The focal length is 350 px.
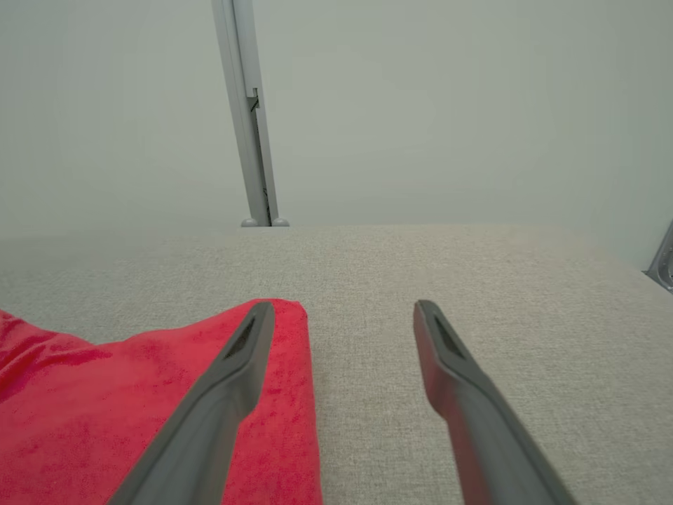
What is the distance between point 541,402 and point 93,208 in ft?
3.078

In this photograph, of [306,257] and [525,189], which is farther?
[525,189]

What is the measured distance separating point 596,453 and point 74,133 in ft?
3.123

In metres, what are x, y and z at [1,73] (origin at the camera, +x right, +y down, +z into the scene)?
(-0.655, -0.352, 0.670)

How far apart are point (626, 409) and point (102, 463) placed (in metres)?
0.292

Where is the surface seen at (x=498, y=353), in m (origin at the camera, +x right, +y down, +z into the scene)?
(0.117, 0.073, 0.244)

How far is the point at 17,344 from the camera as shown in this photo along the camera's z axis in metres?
0.196

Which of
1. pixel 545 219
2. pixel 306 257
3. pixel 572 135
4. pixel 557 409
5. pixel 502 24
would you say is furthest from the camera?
pixel 545 219

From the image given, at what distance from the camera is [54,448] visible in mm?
145

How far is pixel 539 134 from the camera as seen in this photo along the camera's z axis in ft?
2.363

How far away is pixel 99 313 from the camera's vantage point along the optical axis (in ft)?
0.920

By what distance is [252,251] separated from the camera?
15.19 inches

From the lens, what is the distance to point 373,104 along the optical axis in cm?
69.7

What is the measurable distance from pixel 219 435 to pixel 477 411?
0.054 meters

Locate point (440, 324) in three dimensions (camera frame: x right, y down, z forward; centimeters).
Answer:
(2.9, 2.0, 9.6)

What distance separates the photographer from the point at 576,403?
0.208 meters

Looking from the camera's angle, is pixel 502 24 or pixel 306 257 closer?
pixel 306 257

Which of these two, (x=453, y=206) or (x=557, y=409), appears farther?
(x=453, y=206)

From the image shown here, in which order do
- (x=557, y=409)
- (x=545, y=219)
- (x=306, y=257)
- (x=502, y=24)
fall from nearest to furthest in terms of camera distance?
(x=557, y=409) < (x=306, y=257) < (x=502, y=24) < (x=545, y=219)

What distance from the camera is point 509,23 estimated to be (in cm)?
63.1

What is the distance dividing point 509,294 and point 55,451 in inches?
12.96

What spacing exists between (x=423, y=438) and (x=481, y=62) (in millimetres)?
691

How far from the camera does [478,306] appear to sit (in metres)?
0.293
